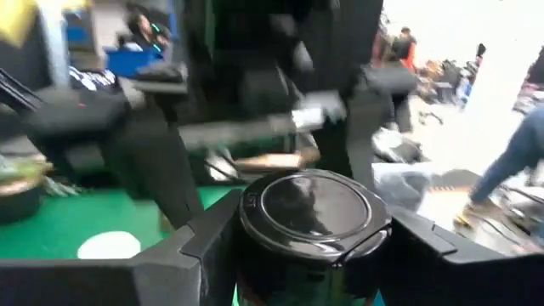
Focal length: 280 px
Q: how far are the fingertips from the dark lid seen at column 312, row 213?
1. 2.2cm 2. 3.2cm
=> 2
